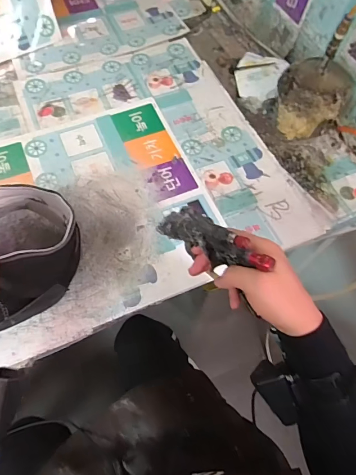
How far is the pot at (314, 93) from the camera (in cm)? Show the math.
Endpoints: (311, 57), (311, 137)
True size ≈ 14.0 cm
Size in the image = 137 − 57 = 80 px
Focal length ≈ 350 px
Distance from the camera = focal length × true size ÷ size in the image = 350 × 14.0 ÷ 80 = 61.2 cm
